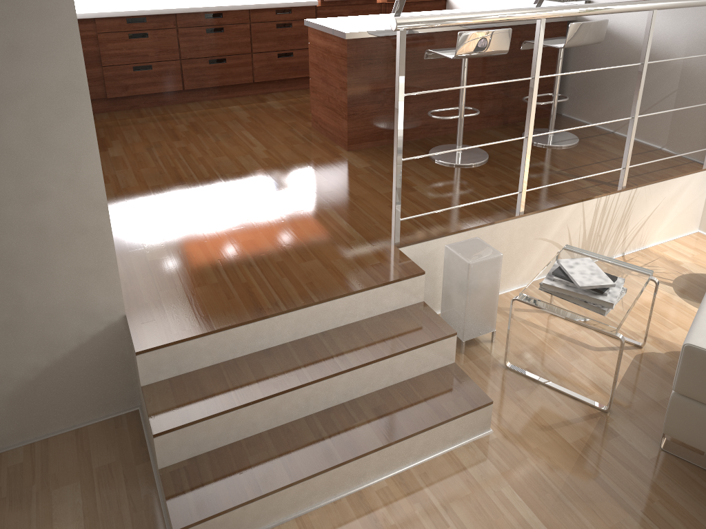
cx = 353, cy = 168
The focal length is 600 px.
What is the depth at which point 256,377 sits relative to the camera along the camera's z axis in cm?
221

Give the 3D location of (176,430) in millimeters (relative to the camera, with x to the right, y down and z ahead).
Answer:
(-583, 869, 1999)

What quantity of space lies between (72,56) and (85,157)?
34cm

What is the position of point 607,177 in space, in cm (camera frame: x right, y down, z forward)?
(153, 6, 362)

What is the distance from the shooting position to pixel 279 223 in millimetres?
3049

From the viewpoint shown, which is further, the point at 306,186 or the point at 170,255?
the point at 306,186

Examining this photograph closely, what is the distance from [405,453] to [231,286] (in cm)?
94

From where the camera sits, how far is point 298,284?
2526mm

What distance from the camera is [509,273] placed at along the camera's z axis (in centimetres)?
325

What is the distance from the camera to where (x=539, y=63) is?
2.87 meters

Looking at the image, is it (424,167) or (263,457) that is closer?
(263,457)

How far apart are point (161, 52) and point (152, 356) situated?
332cm

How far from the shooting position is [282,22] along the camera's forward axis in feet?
17.4

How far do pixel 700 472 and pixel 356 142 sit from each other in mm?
2577

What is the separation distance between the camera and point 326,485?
80.5 inches

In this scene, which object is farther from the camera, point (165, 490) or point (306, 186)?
point (306, 186)

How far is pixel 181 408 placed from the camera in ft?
6.81

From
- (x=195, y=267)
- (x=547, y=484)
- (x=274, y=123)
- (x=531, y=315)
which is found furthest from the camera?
(x=274, y=123)

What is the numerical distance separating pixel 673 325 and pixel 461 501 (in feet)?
5.17

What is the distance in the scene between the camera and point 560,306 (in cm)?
247

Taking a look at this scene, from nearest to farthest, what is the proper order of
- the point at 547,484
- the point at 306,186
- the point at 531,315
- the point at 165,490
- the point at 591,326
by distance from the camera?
the point at 165,490 → the point at 547,484 → the point at 591,326 → the point at 531,315 → the point at 306,186

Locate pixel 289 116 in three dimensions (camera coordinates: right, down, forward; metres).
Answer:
(-0.50, -0.41, 4.82)

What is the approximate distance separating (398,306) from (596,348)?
1002mm
